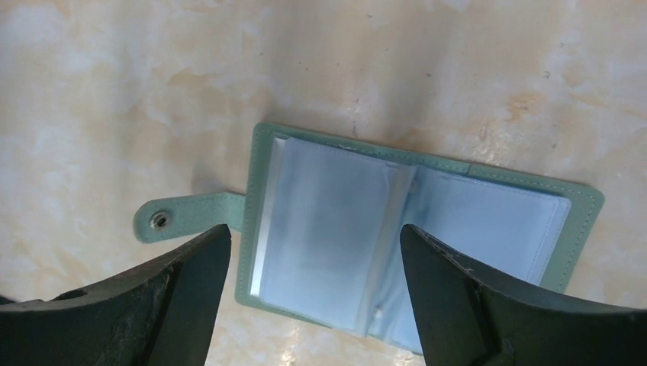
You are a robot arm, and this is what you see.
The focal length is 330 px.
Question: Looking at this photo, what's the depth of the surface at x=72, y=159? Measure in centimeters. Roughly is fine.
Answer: 19 centimeters, roughly.

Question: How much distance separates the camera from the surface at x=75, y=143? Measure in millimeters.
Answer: 184 millimeters from the camera.

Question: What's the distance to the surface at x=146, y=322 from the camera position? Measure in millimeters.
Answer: Roughly 76 millimeters from the viewpoint.

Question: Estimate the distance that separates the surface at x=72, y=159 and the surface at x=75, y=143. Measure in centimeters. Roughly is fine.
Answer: ~1 centimeter

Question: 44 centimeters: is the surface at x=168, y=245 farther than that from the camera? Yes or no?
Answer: No

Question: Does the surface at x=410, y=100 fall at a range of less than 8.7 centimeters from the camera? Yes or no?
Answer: No

